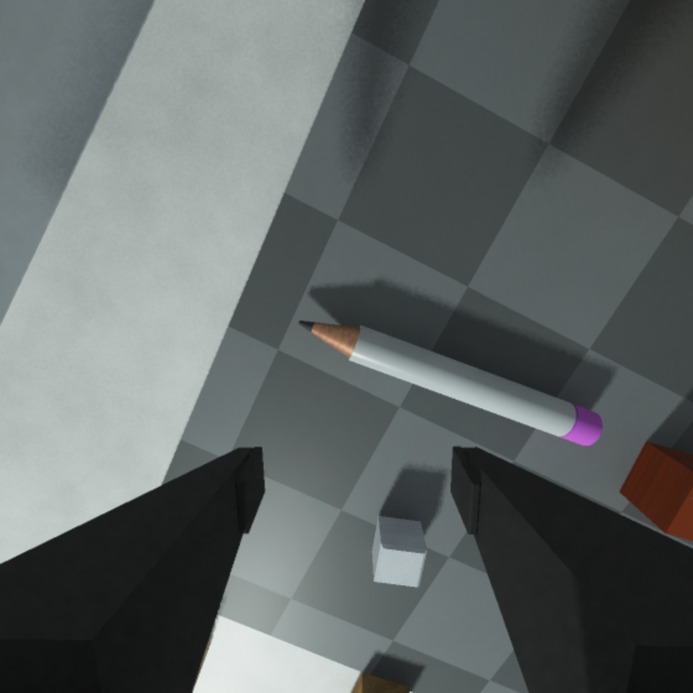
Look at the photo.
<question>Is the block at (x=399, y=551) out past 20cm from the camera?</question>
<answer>no</answer>
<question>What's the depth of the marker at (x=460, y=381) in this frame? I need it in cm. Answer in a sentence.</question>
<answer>I'd say 13.7cm.</answer>
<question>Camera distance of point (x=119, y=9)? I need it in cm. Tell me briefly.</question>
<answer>Somewhere near 77.9cm.</answer>
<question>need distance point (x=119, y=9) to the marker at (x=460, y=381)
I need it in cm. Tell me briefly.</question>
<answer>roughly 108.4cm</answer>
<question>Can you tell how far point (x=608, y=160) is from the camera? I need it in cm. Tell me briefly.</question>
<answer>Looks like 13.1cm.</answer>
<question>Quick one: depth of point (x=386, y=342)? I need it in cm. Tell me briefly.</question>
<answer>Approximately 13.6cm.</answer>
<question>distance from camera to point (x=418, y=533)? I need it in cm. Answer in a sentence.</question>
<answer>I'd say 15.8cm.</answer>
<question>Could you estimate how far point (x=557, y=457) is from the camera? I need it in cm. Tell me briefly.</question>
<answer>15.9cm from the camera.</answer>
